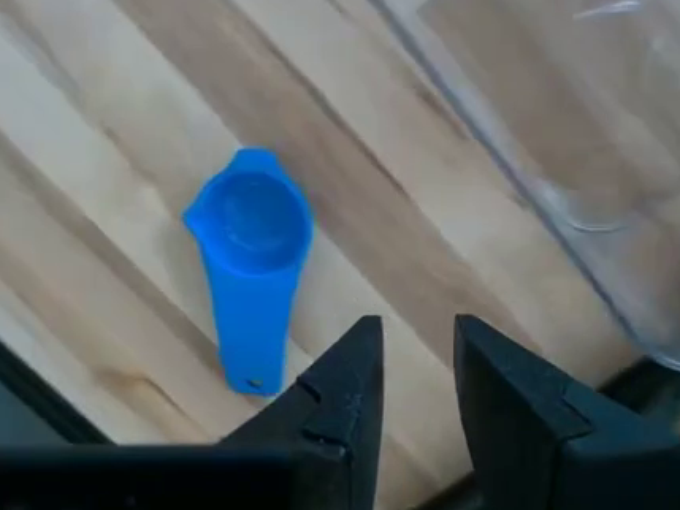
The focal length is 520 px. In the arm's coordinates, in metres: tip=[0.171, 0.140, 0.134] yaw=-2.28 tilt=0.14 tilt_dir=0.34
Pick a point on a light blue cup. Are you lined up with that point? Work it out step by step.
Light blue cup: at (246, 217)
Going straight down, the gripper lands at: (433, 201)
Offset right in the picture ≈ -0.086 m
Offset up in the picture ≈ -0.007 m
Picture right, in the arm's axes = (cos(yaw), sin(yaw)) = (cos(-2.28), sin(-2.28)) = (-0.651, -0.759)
Picture up, in the arm's axes = (-sin(yaw), cos(yaw)) = (0.759, -0.651)
Move = offset right × picture right + offset up × picture up = -0.086 × (-0.651, -0.759) + (-0.007) × (0.759, -0.651) = (0.051, 0.070) m
Goal = tip + move = (0.171, 0.140) + (0.051, 0.070) = (0.222, 0.210) m
Distance to move = √(0.051² + 0.070²) = 0.087 m
Lined up (within 0.02 m)? 0.087 ≥ 0.02, so no
